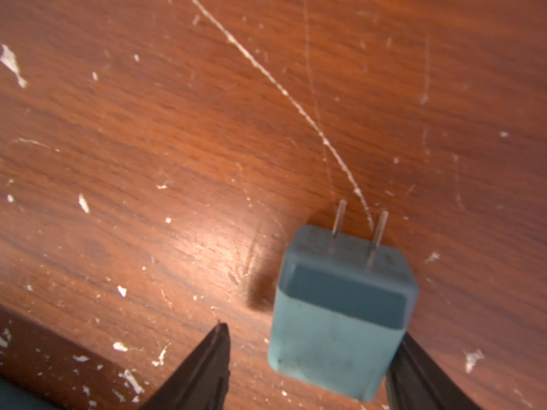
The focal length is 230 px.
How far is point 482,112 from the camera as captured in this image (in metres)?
0.068

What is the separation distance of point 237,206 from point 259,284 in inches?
1.37

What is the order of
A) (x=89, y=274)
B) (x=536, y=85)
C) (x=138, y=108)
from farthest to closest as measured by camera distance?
(x=89, y=274) > (x=138, y=108) > (x=536, y=85)

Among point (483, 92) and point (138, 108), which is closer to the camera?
point (483, 92)

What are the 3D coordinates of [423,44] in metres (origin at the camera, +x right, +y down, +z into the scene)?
(0.047, -0.047, 0.068)

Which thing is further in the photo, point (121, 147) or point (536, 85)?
point (121, 147)

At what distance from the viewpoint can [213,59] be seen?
0.088m

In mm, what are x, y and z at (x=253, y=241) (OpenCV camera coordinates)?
(-8, 15, 101)

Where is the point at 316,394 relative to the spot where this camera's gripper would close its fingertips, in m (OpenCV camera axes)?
(0.011, 0.035, 0.016)

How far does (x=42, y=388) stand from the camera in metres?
0.170

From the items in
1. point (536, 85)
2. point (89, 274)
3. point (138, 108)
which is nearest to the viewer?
point (536, 85)

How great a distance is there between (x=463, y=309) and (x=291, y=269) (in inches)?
2.83

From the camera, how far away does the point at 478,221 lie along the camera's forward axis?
0.245 ft

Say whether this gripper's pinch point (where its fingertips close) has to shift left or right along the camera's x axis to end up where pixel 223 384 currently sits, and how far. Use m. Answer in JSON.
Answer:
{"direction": "left", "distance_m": 0.029}

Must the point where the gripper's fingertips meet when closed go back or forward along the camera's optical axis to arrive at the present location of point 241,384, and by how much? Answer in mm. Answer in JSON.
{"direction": "forward", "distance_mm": 27}

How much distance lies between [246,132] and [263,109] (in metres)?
0.010

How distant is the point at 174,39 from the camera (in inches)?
3.54

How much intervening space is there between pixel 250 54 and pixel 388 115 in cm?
5.3

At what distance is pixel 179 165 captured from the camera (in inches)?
4.01

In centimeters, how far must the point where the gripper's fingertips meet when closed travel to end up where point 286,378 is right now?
3.4

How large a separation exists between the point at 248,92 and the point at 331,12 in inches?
1.45

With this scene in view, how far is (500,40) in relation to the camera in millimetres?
63

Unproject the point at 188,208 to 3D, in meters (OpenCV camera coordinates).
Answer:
(-0.037, 0.001, 0.106)

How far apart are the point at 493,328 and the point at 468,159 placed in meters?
0.064

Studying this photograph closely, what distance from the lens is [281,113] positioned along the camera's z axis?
85 mm

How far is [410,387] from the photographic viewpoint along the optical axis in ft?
0.227

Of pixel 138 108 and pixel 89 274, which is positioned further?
pixel 89 274
